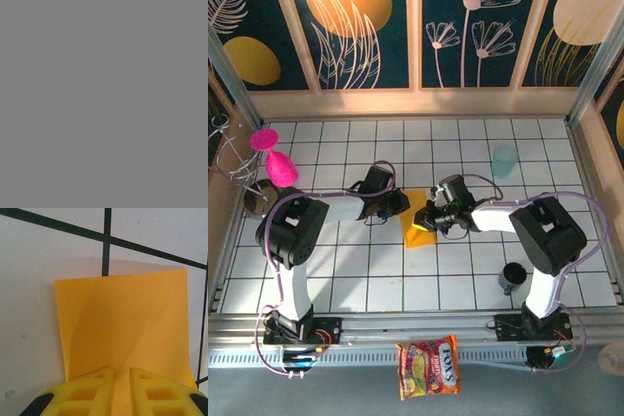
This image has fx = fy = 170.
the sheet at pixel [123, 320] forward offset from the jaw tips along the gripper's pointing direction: 0.6 inches
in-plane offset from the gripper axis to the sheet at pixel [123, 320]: right: 0.1 inches; up: 1.0 inches
